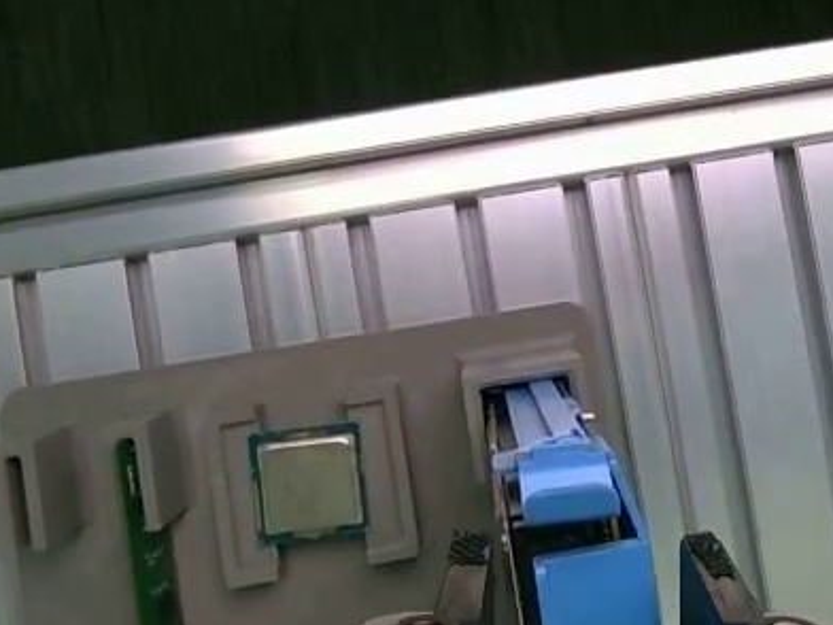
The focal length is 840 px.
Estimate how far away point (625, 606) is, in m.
0.145
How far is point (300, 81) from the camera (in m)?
1.098
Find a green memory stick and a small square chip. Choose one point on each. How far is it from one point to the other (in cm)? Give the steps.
Green memory stick: pixel (149, 549), depth ~ 26.8 cm
Small square chip: pixel (307, 470), depth ~ 27.5 cm
Difference in the image plane ~ 5.4 cm
Depth difference = 27.5 - 26.8 = 0.7 cm
Distance = sqrt(difference in the image plane**2 + depth difference**2) = sqrt(5.4**2 + 0.7**2) = 5.4 cm
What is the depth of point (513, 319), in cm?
29.6
